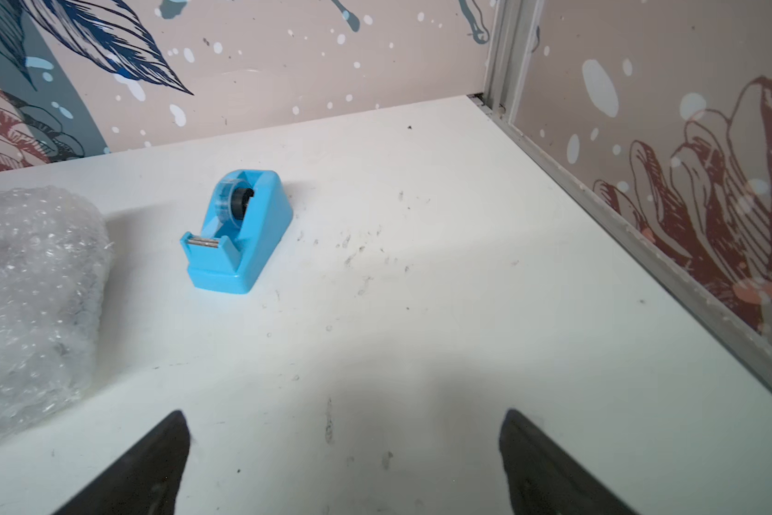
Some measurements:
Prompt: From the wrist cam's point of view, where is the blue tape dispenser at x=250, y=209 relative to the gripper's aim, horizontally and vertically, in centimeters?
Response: To point right at the blue tape dispenser, I need to shift 7.6 cm to the left and 0.4 cm up.

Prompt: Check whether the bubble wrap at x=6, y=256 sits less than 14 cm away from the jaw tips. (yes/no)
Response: no

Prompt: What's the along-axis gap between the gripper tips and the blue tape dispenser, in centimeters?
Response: Looking down the gripper's axis, the fingertips are behind the blue tape dispenser by 17.0 cm.

